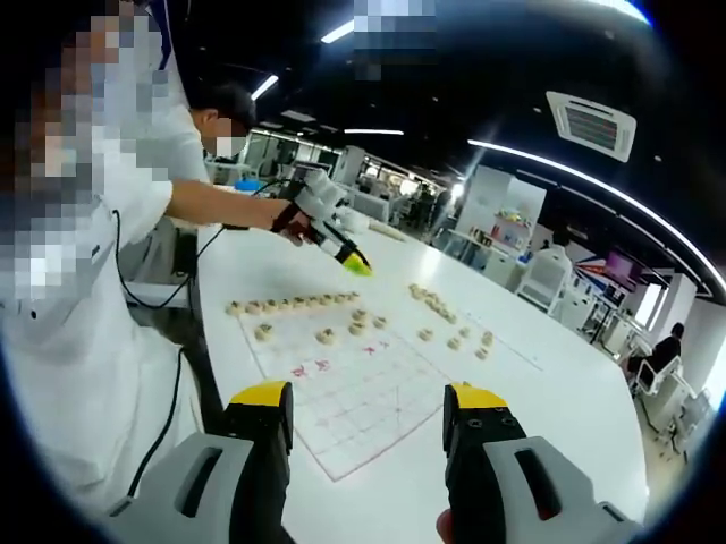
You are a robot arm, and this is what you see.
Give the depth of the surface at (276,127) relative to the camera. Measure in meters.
4.674

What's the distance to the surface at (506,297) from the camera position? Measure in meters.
0.912

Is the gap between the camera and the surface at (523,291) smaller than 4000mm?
yes

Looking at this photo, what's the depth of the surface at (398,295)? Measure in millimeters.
600

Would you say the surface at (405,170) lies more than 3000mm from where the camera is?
yes

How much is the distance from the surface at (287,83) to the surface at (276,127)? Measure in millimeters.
1747

